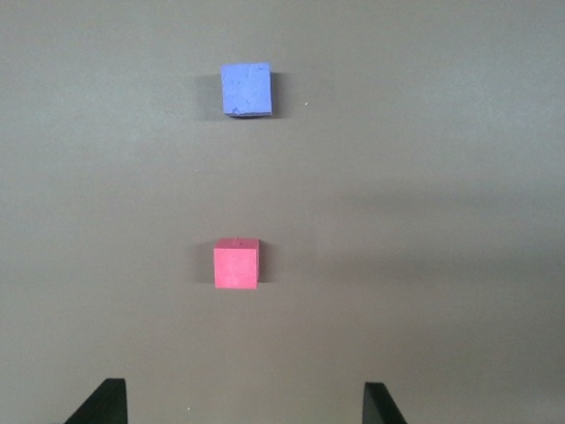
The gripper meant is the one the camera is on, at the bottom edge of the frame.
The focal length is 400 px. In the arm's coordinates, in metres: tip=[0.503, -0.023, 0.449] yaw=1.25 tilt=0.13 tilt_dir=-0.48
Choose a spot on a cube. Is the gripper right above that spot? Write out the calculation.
Cube: pixel (245, 82)
Spot straight below the gripper: (269, 229)
Gap right in the image ≈ -0.025 m
Gap up in the image ≈ 0.198 m
Image right, in the arm's axes = (cos(yaw), sin(yaw)) = (cos(1.25), sin(1.25)) = (0.315, 0.949)
Image up, in the arm's axes = (-sin(yaw), cos(yaw)) = (-0.949, 0.315)
Move = gap right · image right + gap up · image up = -0.025 · (0.315, 0.949) + 0.198 · (-0.949, 0.315) = (-0.196, 0.039) m
Goal = tip + move = (0.503, -0.023) + (-0.196, 0.039) = (0.307, 0.016) m
Length of the move = √((-0.196)² + 0.039²) = 0.200 m
Lined up (within 0.02 m)? 0.200 ≥ 0.02, so no
